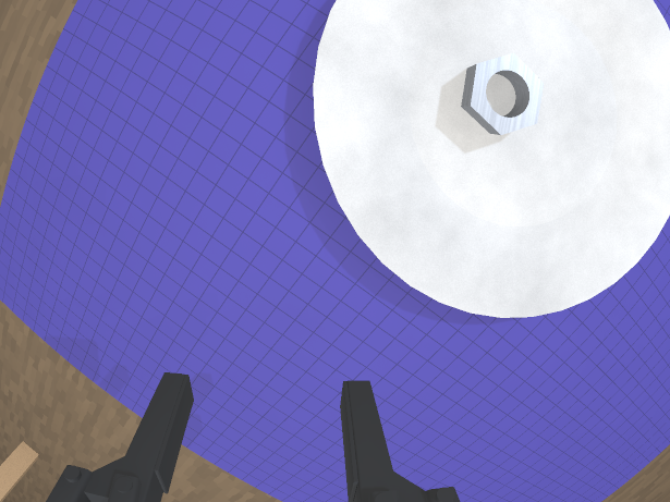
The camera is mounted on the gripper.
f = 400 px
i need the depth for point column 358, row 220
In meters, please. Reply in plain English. The depth of point column 358, row 220 is 0.209 metres.
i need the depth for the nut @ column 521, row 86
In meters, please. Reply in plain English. The depth of the nut @ column 521, row 86 is 0.186 metres.
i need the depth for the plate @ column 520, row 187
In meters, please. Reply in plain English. The depth of the plate @ column 520, row 187 is 0.215 metres.
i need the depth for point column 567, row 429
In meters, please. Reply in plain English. The depth of point column 567, row 429 is 0.277 metres.
